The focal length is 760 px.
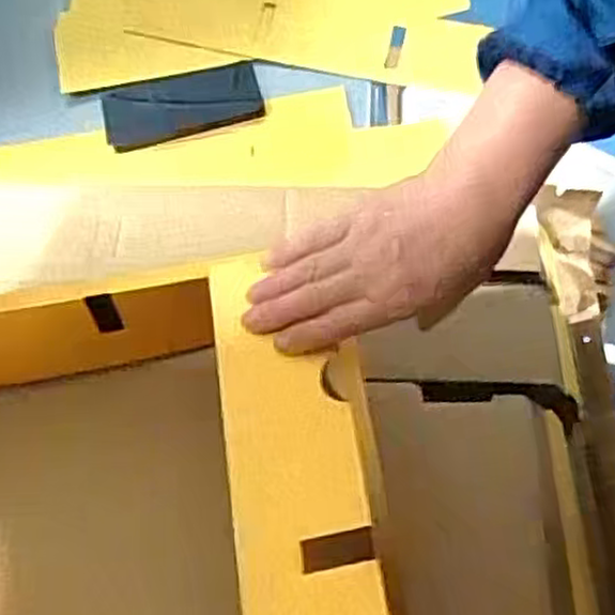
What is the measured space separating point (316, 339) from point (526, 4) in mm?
221

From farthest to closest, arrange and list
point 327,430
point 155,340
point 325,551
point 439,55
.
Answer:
point 439,55, point 155,340, point 327,430, point 325,551

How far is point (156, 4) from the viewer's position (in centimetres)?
79.1

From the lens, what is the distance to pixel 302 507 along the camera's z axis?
1.515 ft

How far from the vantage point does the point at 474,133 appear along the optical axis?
16.32 inches

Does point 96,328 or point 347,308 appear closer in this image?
point 347,308

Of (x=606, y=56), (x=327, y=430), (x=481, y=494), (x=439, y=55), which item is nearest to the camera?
(x=606, y=56)

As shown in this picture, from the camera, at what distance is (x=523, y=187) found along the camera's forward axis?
1.351ft

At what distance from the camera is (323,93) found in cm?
76.2

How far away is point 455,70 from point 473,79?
0.03 m

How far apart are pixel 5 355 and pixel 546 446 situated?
39.7cm

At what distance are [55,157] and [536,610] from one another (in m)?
0.56

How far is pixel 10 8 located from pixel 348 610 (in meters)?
0.77

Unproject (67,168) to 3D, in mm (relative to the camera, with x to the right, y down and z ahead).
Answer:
(-225, -132, 719)

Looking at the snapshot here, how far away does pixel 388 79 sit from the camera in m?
0.77

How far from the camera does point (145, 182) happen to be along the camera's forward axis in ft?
2.38

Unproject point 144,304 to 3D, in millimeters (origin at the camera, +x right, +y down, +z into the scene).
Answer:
(-105, -3, 506)

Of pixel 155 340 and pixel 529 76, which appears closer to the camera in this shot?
pixel 529 76

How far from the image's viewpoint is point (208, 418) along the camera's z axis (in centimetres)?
62.0

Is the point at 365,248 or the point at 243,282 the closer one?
the point at 365,248

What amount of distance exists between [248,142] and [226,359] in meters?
0.33

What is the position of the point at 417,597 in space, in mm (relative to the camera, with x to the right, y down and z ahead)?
(79, 203, 566)

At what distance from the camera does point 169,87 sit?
788 millimetres
